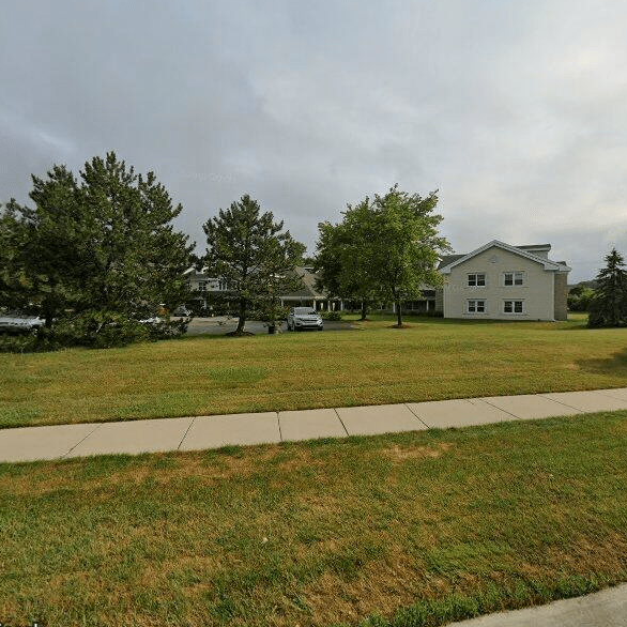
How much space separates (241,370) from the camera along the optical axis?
29.2ft

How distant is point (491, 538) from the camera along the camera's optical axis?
2.77 meters

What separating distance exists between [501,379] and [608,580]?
5.96 m

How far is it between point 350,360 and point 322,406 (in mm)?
3821

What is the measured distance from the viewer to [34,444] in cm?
488

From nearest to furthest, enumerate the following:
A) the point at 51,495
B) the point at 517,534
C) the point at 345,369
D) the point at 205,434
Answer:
the point at 517,534
the point at 51,495
the point at 205,434
the point at 345,369

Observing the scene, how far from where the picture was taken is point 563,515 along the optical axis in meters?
3.02

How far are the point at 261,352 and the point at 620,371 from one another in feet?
31.4

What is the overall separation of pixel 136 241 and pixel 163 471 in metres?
12.2

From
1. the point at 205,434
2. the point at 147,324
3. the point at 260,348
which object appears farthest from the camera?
the point at 147,324

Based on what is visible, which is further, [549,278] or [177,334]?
[549,278]

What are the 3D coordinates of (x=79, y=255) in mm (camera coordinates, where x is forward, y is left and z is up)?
(13081, 8437, 2131)

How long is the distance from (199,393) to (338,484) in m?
4.34

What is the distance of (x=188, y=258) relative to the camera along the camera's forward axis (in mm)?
17029

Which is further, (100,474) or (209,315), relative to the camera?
(209,315)

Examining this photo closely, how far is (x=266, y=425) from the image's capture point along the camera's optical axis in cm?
548

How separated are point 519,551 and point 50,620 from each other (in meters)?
3.09

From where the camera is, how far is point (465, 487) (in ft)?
11.5

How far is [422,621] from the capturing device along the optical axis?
213 centimetres

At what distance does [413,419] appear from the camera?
5562 mm

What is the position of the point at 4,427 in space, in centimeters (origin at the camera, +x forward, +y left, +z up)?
(553, 461, -169)

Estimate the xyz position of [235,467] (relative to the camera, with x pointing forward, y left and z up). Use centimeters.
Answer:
(409, 87, -172)

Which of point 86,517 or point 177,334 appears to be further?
point 177,334
